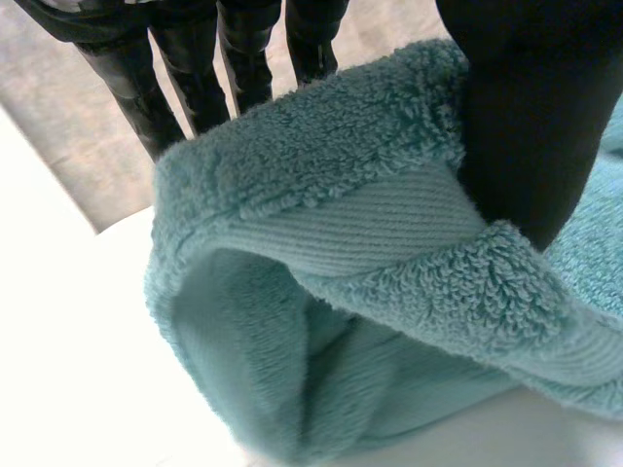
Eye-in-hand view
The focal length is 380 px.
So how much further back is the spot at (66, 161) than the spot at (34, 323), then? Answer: 22.5 centimetres
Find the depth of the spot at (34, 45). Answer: 58.6 centimetres
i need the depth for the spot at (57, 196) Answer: 63.4 centimetres
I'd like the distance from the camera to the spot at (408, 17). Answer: 64.4 centimetres
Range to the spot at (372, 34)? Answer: 64.6 centimetres
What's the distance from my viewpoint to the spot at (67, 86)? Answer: 61.4 centimetres
